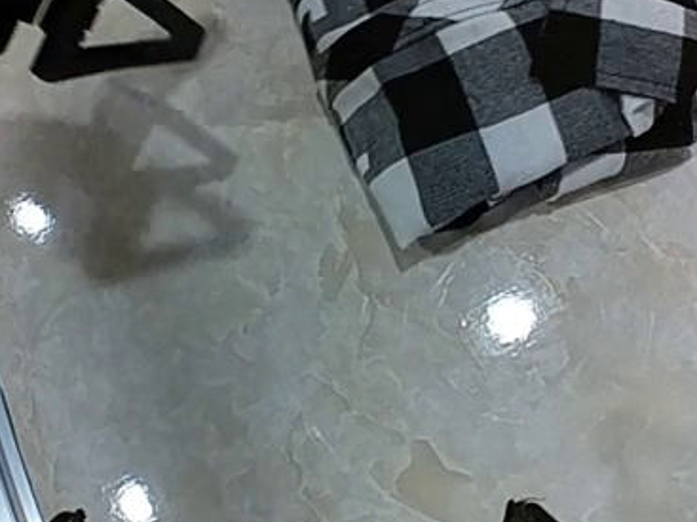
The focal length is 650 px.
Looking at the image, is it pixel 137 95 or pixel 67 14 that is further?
pixel 137 95

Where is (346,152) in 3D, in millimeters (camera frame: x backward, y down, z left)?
(-337, -57, 1)

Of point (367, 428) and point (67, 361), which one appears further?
point (67, 361)

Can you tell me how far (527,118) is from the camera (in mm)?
268

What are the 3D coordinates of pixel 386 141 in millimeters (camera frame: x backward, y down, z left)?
(-284, -53, -17)

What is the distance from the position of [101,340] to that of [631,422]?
0.881 ft

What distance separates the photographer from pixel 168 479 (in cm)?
30.1

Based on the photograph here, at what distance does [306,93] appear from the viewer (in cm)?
35.2

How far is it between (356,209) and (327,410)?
0.10m

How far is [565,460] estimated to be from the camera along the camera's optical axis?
0.27m

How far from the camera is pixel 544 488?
0.27 metres

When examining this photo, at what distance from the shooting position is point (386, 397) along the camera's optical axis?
29.6 cm

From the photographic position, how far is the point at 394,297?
30.9cm

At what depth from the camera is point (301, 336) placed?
0.31 meters

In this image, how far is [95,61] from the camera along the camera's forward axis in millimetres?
256

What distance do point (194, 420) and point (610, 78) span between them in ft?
0.83

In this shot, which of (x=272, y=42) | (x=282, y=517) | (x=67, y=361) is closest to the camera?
(x=282, y=517)

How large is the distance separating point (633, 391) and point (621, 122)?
12.1 centimetres

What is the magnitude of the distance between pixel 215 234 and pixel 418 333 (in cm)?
11.8

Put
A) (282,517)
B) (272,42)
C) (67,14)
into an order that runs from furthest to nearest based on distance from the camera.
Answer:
1. (272,42)
2. (282,517)
3. (67,14)

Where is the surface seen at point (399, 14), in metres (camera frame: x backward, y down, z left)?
(-0.296, -0.118, -0.026)

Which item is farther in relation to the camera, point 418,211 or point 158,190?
point 158,190

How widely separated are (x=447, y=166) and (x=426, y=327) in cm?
7.8
